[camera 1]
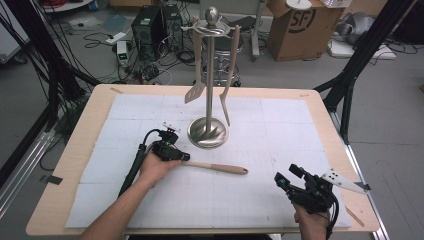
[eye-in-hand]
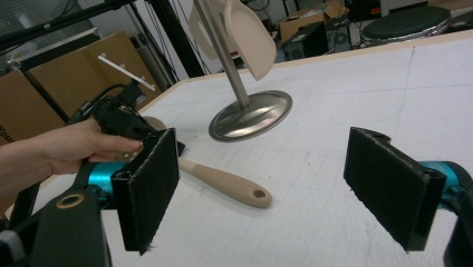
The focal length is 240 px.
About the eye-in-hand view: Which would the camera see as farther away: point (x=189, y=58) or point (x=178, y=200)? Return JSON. {"answer": "point (x=189, y=58)"}
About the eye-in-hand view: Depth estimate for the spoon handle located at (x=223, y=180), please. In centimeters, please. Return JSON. {"answer_cm": 26.2}
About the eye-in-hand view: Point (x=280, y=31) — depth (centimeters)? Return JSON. {"answer_cm": 279.6}
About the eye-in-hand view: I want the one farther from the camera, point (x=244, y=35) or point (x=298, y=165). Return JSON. {"answer": "point (x=244, y=35)"}
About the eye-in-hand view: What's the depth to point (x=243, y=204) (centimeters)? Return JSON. {"answer_cm": 24.9}
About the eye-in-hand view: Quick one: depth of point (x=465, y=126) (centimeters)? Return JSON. {"answer_cm": 22.0}
